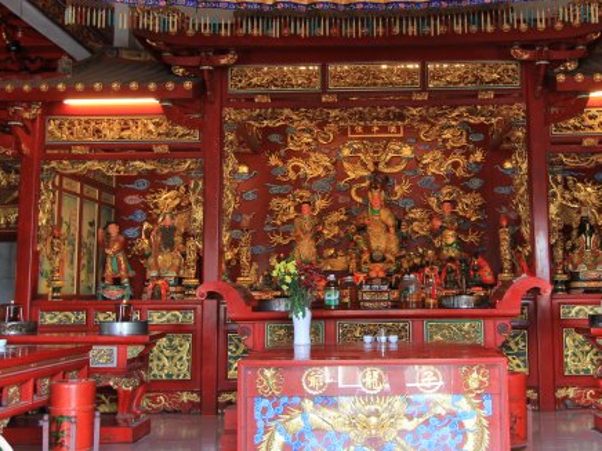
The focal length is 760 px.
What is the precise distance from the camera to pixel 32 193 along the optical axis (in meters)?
7.50

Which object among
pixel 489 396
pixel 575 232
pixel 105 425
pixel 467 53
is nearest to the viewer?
pixel 489 396

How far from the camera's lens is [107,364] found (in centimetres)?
600

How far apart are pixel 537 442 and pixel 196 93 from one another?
4233mm

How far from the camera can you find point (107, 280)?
27.7 feet

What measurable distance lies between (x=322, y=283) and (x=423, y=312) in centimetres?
105

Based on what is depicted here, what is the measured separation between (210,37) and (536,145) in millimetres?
3170

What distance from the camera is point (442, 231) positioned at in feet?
27.8

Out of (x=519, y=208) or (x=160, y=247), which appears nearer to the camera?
(x=519, y=208)

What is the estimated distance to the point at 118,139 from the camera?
24.8 ft

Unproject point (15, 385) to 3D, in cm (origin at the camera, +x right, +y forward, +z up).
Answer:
(-142, 398, -80)

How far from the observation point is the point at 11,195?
32.9ft

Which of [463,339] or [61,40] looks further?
[61,40]

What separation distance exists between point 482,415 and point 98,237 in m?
6.69

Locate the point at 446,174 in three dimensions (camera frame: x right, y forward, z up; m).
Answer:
(1.70, 8.79, 0.60)

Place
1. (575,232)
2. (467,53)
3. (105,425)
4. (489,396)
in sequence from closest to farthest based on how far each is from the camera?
1. (489,396)
2. (105,425)
3. (467,53)
4. (575,232)

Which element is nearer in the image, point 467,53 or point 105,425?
point 105,425

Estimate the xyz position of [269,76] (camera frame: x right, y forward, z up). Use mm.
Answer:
(-292, 7278, 1425)

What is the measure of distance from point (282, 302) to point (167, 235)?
345 centimetres

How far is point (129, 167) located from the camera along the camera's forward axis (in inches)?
305

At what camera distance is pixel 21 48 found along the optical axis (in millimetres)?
8090

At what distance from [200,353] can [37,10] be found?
3.43 m

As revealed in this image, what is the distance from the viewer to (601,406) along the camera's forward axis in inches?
256
